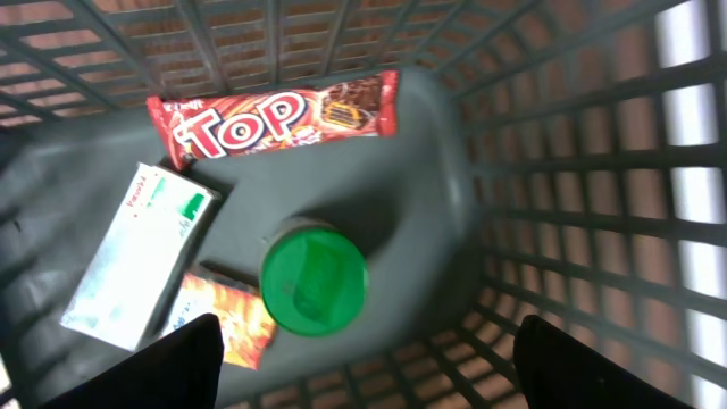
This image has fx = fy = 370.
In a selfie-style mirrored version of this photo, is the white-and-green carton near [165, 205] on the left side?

no

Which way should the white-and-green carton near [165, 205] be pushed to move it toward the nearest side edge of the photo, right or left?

left

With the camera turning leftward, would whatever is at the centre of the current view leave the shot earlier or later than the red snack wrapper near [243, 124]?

earlier

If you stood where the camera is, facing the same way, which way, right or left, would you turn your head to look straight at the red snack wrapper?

left

